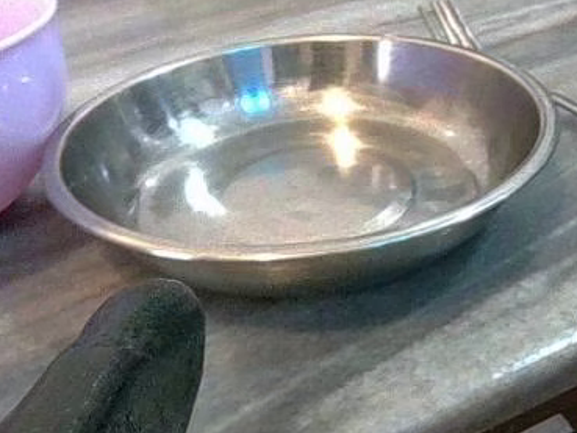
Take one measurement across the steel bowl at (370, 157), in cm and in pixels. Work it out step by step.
True size ≈ 14.3 cm
Opposite edges: (48, 191), (553, 139)
Apparent size = √((553 - 48)² + (191 - 139)²) = 508 px
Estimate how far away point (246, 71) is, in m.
0.247
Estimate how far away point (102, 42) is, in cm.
36.5
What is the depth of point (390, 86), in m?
0.246
